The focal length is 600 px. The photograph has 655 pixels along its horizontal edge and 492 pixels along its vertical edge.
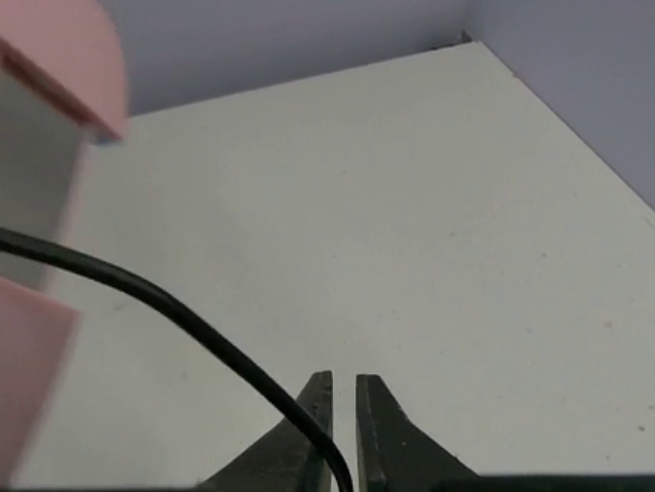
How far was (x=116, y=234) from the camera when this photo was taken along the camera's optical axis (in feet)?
1.993

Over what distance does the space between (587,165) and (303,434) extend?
2.326 ft

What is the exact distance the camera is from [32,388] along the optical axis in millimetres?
85

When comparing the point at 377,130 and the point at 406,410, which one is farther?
the point at 377,130

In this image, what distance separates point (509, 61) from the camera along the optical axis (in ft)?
2.770

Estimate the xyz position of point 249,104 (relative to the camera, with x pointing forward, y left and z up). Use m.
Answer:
(0.753, 0.095, 0.172)

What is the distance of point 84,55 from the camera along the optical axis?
106 millimetres

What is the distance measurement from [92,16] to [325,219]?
0.528 metres

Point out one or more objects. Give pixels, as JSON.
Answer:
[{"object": "thin black cable", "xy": [145, 286]}]

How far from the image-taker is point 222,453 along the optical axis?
468mm

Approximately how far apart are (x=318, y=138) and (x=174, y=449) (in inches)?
15.68

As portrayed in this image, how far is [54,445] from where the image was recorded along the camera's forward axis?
0.465 m

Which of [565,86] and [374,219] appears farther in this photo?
[565,86]

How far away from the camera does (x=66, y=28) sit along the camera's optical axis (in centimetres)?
10.4

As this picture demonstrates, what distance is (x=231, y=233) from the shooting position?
24.31 inches

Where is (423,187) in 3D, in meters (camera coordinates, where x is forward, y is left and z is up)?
(0.680, -0.109, 0.065)

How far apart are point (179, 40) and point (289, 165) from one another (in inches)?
8.15

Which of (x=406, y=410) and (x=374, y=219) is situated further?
(x=374, y=219)
